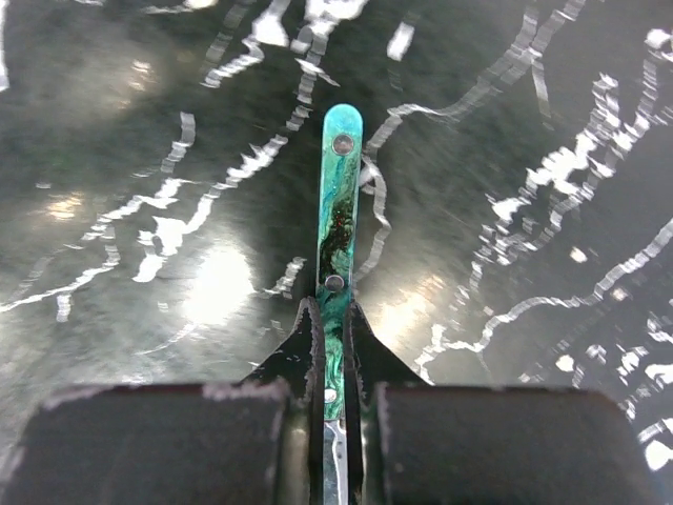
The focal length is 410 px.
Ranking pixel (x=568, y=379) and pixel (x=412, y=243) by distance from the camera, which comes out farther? Pixel (x=568, y=379) sits farther back.
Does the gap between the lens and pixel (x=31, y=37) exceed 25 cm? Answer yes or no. no
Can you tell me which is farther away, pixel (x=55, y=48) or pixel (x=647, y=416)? That's pixel (x=647, y=416).
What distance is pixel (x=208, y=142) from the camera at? 12.9 cm from the camera.
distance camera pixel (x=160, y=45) I'd estimate 11.9 cm.
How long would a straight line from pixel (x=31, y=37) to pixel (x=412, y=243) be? Just about 13.1 cm.
